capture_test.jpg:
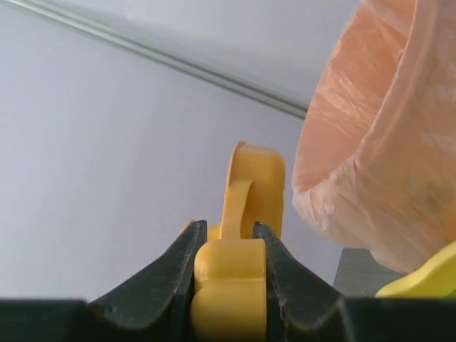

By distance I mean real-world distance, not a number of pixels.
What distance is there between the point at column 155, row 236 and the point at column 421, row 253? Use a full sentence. The direct distance between the point at column 155, row 236 and the point at column 421, row 253 works out to 0.622 metres.
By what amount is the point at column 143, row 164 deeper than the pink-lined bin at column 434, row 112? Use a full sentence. The depth gap between the pink-lined bin at column 434, row 112 and the farther point at column 143, row 164 is 0.620 metres.
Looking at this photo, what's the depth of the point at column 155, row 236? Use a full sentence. The point at column 155, row 236 appears at a camera distance of 0.887 metres.
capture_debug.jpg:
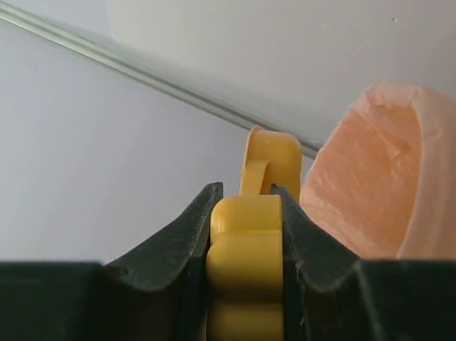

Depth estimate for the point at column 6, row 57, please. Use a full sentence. The distance between the lens and the point at column 6, row 57 is 0.851 metres.
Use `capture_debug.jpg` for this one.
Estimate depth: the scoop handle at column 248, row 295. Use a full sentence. The distance between the lens and the scoop handle at column 248, row 295 is 0.108 metres.
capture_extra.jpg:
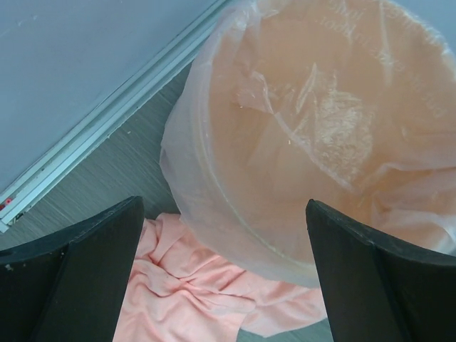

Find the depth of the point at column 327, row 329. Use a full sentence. The estimated depth of the point at column 327, row 329 from the camera is 0.427 metres.
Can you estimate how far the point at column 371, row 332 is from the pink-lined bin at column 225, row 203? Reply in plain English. Straight-line distance, the pink-lined bin at column 225, row 203 to the point at column 371, row 332: 0.120 metres.
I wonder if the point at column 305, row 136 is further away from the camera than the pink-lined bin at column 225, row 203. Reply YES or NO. YES
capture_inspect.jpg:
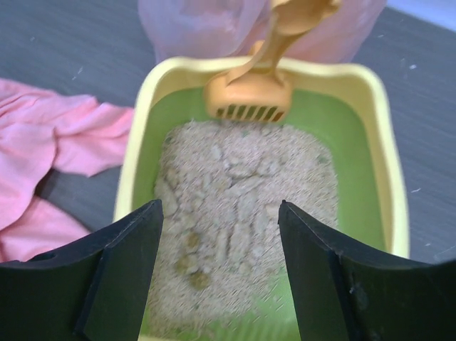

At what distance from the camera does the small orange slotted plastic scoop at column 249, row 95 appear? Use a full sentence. The small orange slotted plastic scoop at column 249, row 95 is at a depth of 0.280 metres.
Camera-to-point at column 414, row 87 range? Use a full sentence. The distance between the lens and the point at column 414, row 87 is 0.431 metres.
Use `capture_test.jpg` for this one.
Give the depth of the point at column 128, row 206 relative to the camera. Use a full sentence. The scene depth at the point at column 128, row 206 is 0.892 metres.
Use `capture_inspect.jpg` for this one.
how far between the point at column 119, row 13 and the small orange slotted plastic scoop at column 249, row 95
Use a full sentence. Between the point at column 119, row 13 and the small orange slotted plastic scoop at column 249, row 95, the distance is 0.347 metres.
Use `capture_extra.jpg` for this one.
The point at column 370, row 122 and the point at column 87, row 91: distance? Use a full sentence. The distance separating the point at column 370, row 122 and the point at column 87, row 91 is roughly 0.379 metres.
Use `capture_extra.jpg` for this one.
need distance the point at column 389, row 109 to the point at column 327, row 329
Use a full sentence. distance from the point at column 389, row 109 to the point at column 327, row 329 is roughly 0.336 metres
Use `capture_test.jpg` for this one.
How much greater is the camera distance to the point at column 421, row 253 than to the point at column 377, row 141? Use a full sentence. Subtracting the depth of the point at column 377, row 141 from that of the point at column 421, row 253 gives 0.050 metres.
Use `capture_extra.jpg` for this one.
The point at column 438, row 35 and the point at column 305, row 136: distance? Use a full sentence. Taking depth into account, the point at column 438, row 35 and the point at column 305, row 136 are 0.150 metres apart.
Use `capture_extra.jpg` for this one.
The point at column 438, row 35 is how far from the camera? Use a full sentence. From the lens, the point at column 438, row 35 is about 0.234 metres away.
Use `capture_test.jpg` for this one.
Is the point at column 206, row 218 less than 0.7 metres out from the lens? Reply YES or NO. NO
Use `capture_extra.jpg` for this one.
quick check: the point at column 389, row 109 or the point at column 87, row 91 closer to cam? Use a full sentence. The nearer to the camera, of the point at column 389, row 109 and the point at column 87, row 91, is the point at column 389, row 109.
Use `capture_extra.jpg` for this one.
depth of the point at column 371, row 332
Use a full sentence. The camera sees the point at column 371, row 332 at a depth of 0.085 metres.
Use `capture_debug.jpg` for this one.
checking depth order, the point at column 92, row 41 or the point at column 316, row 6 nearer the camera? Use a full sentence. Comparing the point at column 92, row 41 with the point at column 316, row 6, the nearer to the camera is the point at column 316, row 6.
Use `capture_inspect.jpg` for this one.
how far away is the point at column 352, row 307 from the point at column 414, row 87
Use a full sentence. Measured in 3D, the distance from the point at column 414, row 87 to the point at column 352, row 307 is 0.480 metres.
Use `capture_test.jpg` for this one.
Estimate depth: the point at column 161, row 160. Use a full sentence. Along the camera's viewing axis, the point at column 161, row 160 is 0.925 metres out.
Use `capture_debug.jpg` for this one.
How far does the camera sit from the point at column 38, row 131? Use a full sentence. From the lens, the point at column 38, row 131 is about 0.843 metres away.
